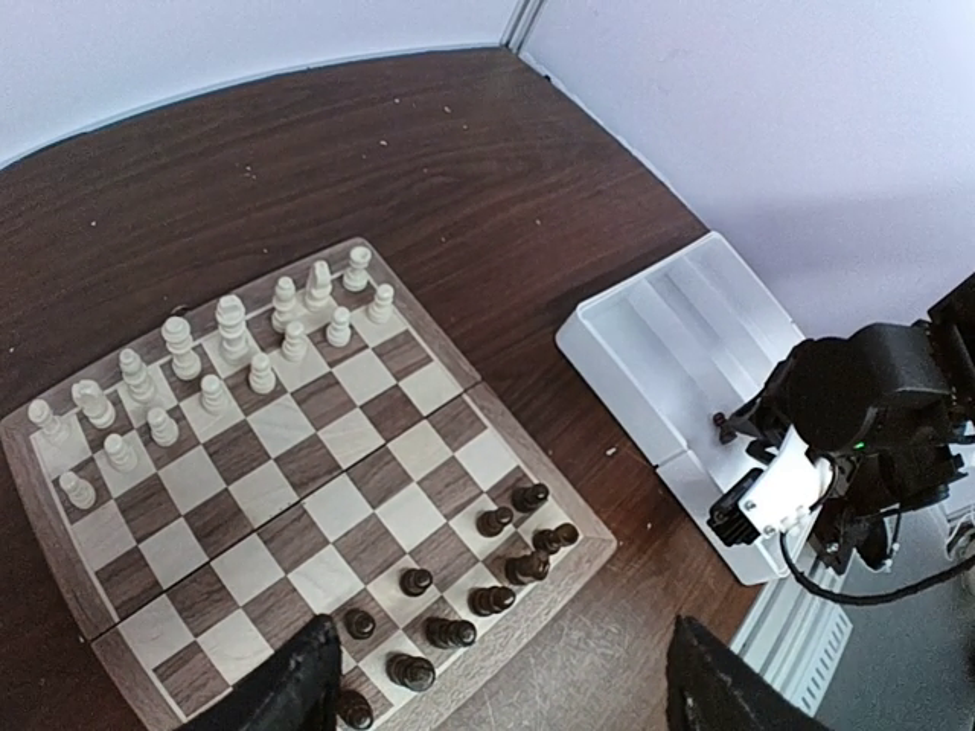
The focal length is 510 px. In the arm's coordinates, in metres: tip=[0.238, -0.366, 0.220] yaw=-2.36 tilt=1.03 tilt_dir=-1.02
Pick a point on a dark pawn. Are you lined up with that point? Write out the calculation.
Dark pawn: pixel (407, 670)
Going straight down, the gripper lands at: (380, 655)
Gap right in the picture: about 0.013 m
Gap up in the picture: about -0.007 m
Picture right, in the arm's axes = (cos(yaw), sin(yaw)) = (cos(-2.36), sin(-2.36)) = (-0.710, -0.704)
Picture up, in the arm's axes = (-sin(yaw), cos(yaw)) = (0.704, -0.710)
Move = gap right * picture right + gap up * picture up = 0.013 * (-0.710, -0.704) + (-0.007) * (0.704, -0.710) = (-0.014, -0.004) m
Target = tip + move = (0.238, -0.366) + (-0.014, -0.004) = (0.224, -0.370) m
Length of the move = sqrt((-0.014)^2 + (-0.004)^2) = 0.015 m
Lined up (within 0.02 m)? 0.015 < 0.02, so yes
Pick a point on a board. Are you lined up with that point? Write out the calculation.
Board: pixel (290, 506)
Going straight down, the gripper lands at: (380, 655)
Gap right in the picture: about -0.058 m
Gap up in the picture: about 0.074 m
Picture right, in the arm's axes = (cos(yaw), sin(yaw)) = (cos(-2.36), sin(-2.36)) = (-0.710, -0.704)
Picture up, in the arm's axes = (-sin(yaw), cos(yaw)) = (0.704, -0.710)
Move = gap right * picture right + gap up * picture up = -0.058 * (-0.710, -0.704) + 0.074 * (0.704, -0.710) = (0.093, -0.012) m
Target = tip + move = (0.238, -0.366) + (0.093, -0.012) = (0.331, -0.378) m
Length of the move = sqrt(0.093^2 + (-0.012)^2) = 0.094 m
Lined up (within 0.02 m)? 0.094 >= 0.02, so no
